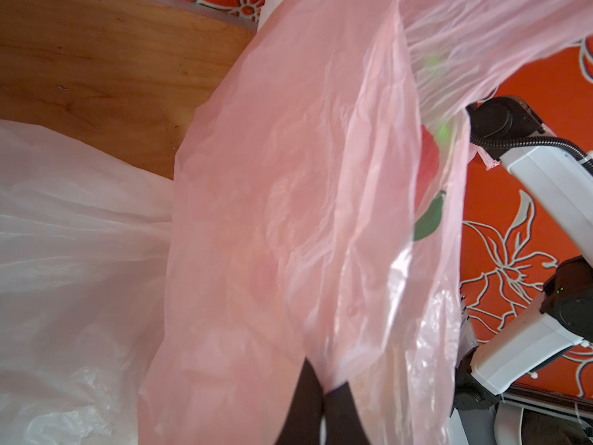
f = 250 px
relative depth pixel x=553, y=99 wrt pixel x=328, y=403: 0.428 m
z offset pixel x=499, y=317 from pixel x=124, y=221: 0.441 m
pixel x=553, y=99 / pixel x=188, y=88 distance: 0.749 m
